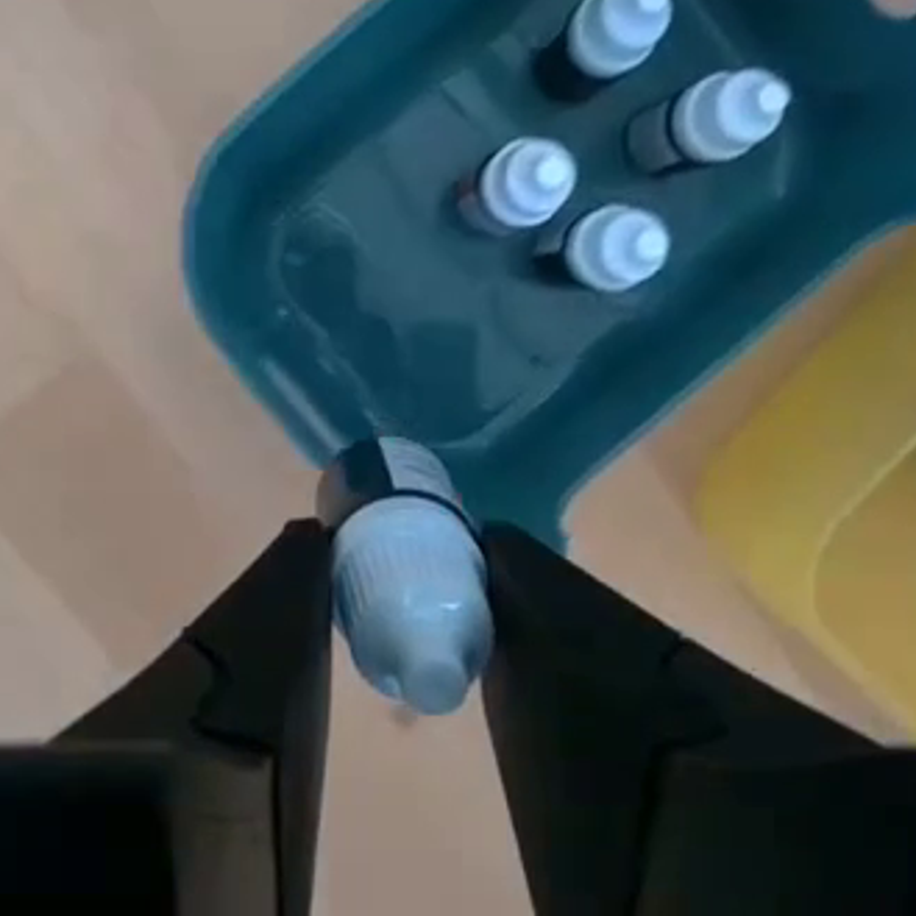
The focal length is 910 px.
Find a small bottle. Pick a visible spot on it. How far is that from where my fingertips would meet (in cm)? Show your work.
Where the fingertips would meet: pixel (413, 566), depth ≈ 10.9 cm
Small bottle: pixel (697, 132), depth ≈ 19.0 cm
Forward = object depth - fingertip depth = 19.0 - 10.9 = 8.1 cm
Right of the fingertips ≈ 6.8 cm
Down from the fingertips ≈ -7.8 cm
Distance = sqrt(forward^2 + right^2 + down^2) = sqrt(8.1^2 + 6.8^2 + (-7.8)^2) = 13.1 cm
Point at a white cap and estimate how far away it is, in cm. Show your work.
Location: (616, 243)
Edges: (616, 207), (616, 290)
Apparent size = 290 - 207 = 83 px
Real size ≈ 1.7 cm
Distance = focal length * real size / apparent size = 910 * 1.7 / 83 = 18.6 cm
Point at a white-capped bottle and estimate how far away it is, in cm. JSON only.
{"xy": [413, 580], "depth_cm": 9.3}
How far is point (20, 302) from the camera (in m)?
0.22
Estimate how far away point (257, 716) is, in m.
0.06
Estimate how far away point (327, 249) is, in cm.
22.1
